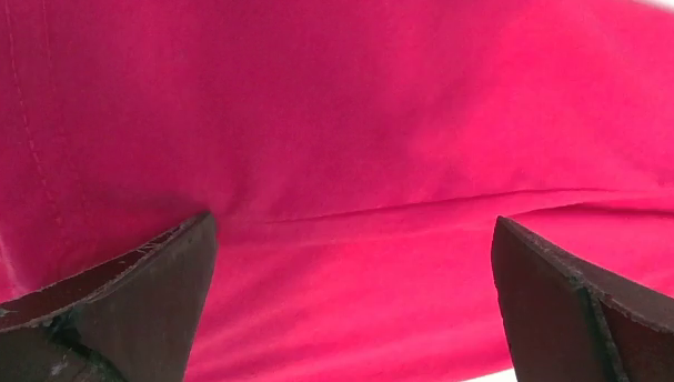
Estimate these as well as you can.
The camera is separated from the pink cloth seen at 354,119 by 16.4 cm.
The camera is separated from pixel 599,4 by 18.2 cm.
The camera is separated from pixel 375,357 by 24.3 cm.
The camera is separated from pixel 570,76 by 19.5 cm.
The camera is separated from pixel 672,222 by 28.1 cm.
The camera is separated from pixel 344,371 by 23.9 cm.
